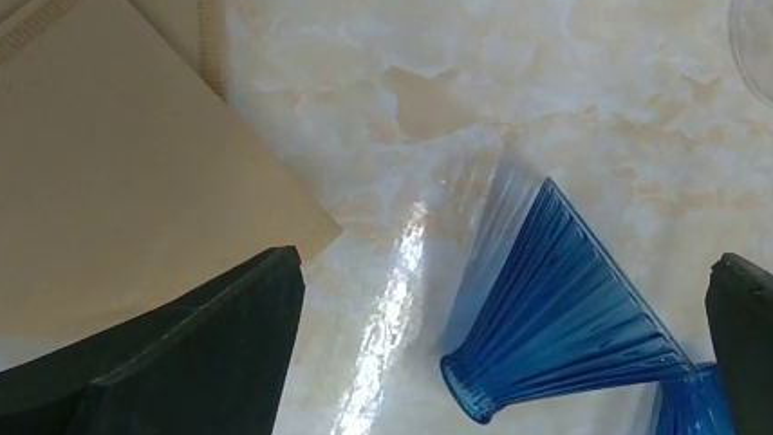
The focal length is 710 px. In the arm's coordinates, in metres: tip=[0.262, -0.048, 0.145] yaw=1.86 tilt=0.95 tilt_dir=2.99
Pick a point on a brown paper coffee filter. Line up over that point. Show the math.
Brown paper coffee filter: at (85, 181)
Going straight down, the gripper lands at: (333, 222)
Offset right in the picture ≈ -0.077 m
Offset up in the picture ≈ 0.017 m
Picture right, in the arm's axes = (cos(yaw), sin(yaw)) = (cos(1.86), sin(1.86)) = (-0.285, 0.958)
Picture up, in the arm's axes = (-sin(yaw), cos(yaw)) = (-0.958, -0.285)
Move = offset right * picture right + offset up * picture up = -0.077 * (-0.285, 0.958) + 0.017 * (-0.958, -0.285) = (0.006, -0.079) m
Target = tip + move = (0.262, -0.048) + (0.006, -0.079) = (0.268, -0.127) m
Distance to move = sqrt(0.006^2 + (-0.079)^2) = 0.079 m
Lined up before the move (within 0.02 m)? 0.079 >= 0.02, so no
